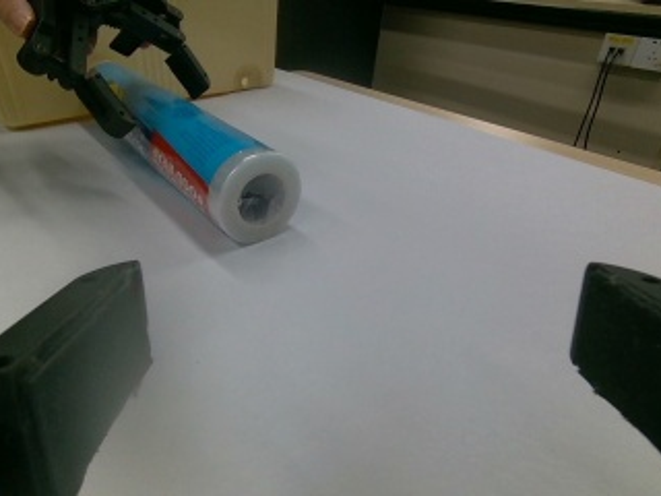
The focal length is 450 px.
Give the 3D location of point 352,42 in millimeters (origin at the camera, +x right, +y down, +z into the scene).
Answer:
(64, -618, 1348)

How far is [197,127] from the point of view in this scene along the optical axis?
29.2 cm

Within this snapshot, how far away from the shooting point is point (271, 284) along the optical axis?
9.80 inches

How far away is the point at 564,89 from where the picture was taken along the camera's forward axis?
4.515ft

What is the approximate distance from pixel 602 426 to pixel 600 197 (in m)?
0.23

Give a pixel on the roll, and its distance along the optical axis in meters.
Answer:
(199, 156), 0.272 meters

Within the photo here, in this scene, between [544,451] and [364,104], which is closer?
[544,451]

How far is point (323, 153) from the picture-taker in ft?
1.34

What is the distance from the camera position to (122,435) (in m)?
0.17

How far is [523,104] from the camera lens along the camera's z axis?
1477mm

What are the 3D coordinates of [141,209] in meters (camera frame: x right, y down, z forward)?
(-0.134, -0.027, 0.314)

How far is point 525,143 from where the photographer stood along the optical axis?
1.493ft

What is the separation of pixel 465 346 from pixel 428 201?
0.15 meters

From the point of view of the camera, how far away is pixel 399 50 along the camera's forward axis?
67.05 inches

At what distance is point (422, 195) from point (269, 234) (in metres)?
0.13

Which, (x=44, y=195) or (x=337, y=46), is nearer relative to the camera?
(x=44, y=195)

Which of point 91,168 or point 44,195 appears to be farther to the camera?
point 91,168

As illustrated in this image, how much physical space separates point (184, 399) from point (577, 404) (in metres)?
0.16
